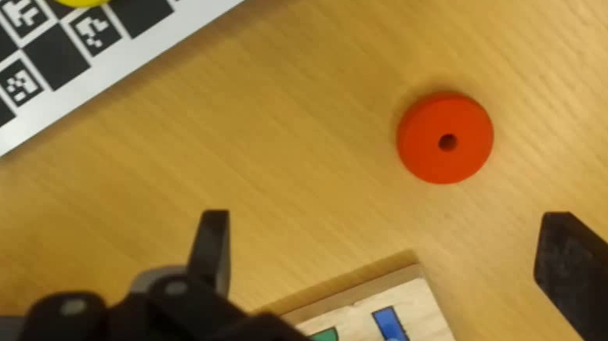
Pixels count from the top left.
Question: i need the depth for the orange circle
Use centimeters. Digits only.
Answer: 23.1

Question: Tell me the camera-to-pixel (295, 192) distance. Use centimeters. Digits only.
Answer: 24.8

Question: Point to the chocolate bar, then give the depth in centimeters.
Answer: Not in frame.

